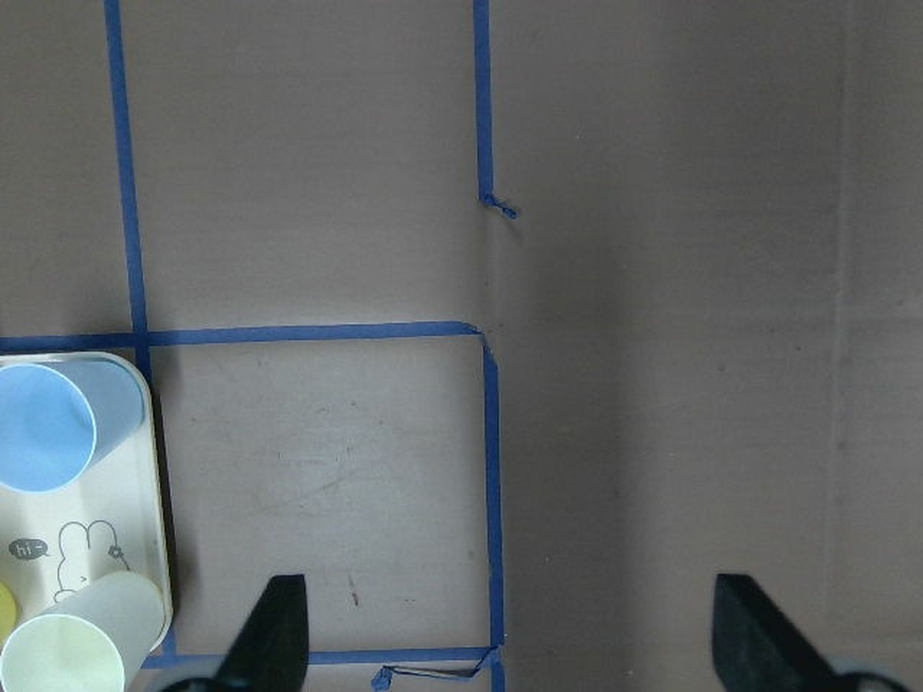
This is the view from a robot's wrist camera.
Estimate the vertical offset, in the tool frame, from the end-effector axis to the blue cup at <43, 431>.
down 0.028 metres
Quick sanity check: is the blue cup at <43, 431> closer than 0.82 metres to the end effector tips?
yep
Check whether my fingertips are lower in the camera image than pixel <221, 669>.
nope
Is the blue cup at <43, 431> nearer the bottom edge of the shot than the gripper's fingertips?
nope
